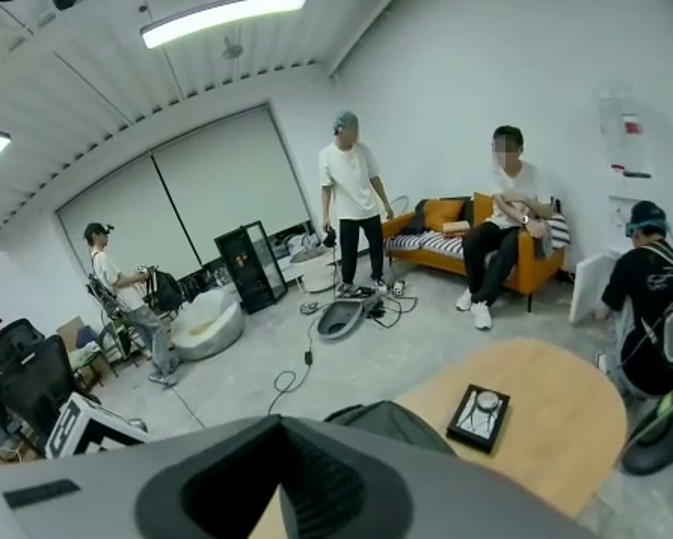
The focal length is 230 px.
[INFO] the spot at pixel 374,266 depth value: 2091 mm
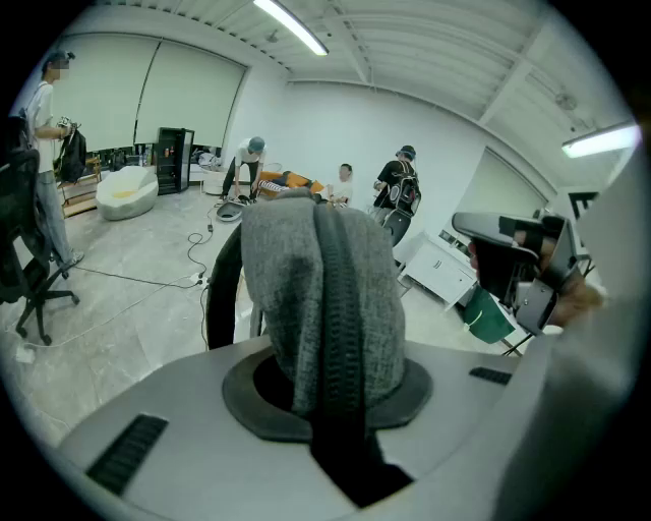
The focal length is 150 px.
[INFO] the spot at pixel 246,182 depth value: 2861 mm
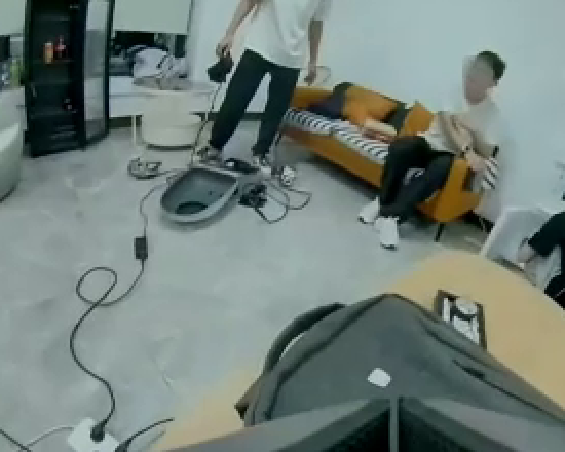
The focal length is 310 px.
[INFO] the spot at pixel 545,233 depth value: 937 mm
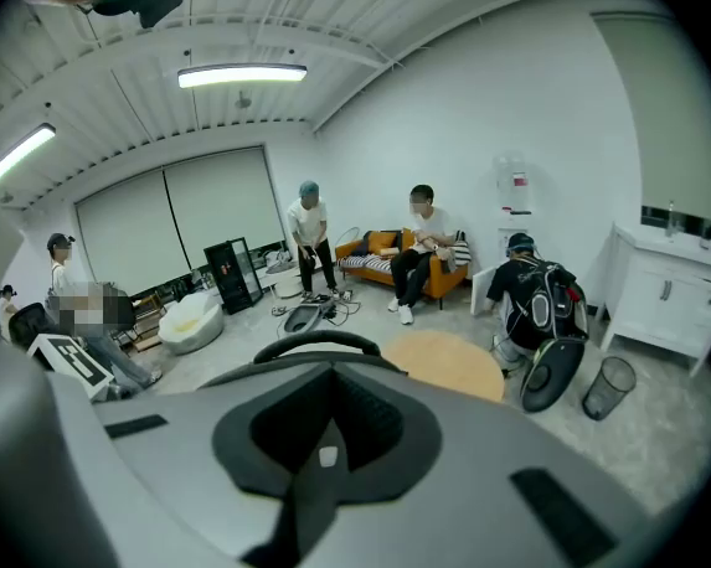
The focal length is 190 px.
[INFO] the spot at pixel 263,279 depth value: 2586 mm
